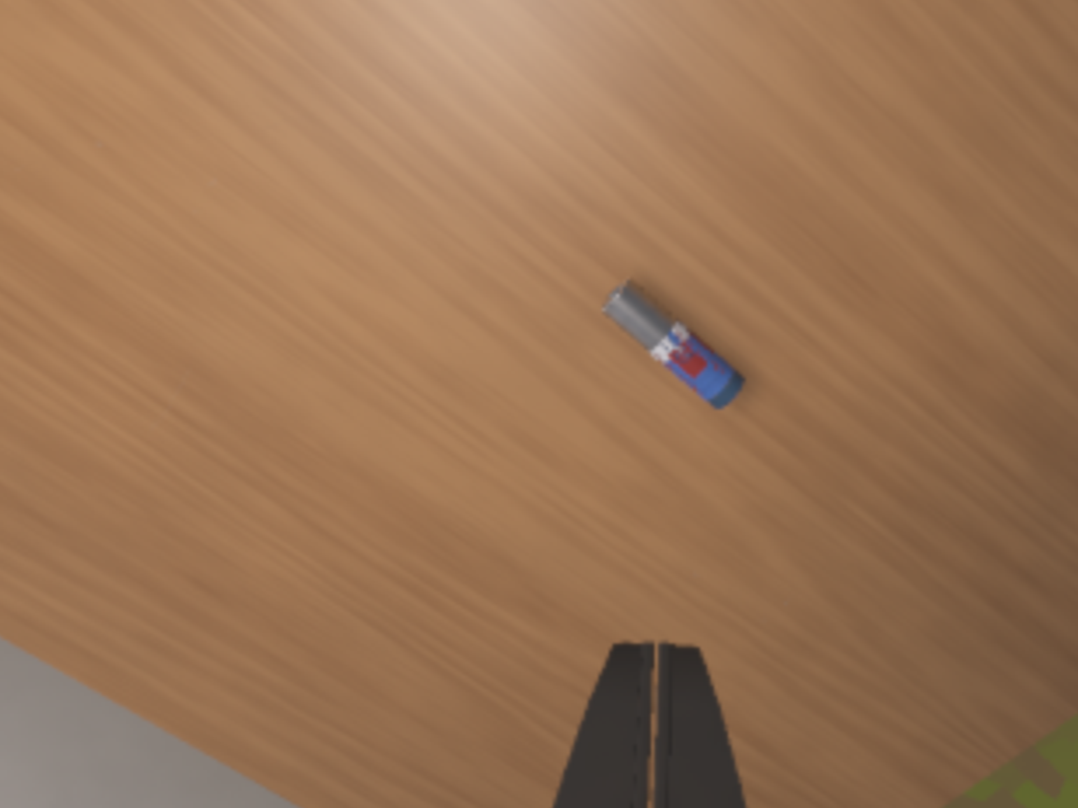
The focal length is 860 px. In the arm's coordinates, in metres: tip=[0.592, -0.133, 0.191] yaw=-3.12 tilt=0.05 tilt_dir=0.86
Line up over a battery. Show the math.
Battery: at (673, 344)
Where the gripper would land: (685, 296)
Gap right in the image ≈ -0.004 m
Gap up in the image ≈ -0.015 m
Image right, in the arm's axes = (cos(yaw), sin(yaw)) = (cos(-3.12), sin(-3.12)) = (-1.000, -0.022)
Image up, in the arm's axes = (-sin(yaw), cos(yaw)) = (0.022, -1.000)
Move = gap right * image right + gap up * image up = -0.004 * (-1.000, -0.022) + (-0.015) * (0.022, -1.000) = (0.004, 0.015) m
Target = tip + move = (0.592, -0.133) + (0.004, 0.015) = (0.596, -0.118) m
Distance to move = sqrt(0.004^2 + 0.015^2) = 0.016 m
Lined up to begin with (within 0.02 m)? 0.016 < 0.02, so yes
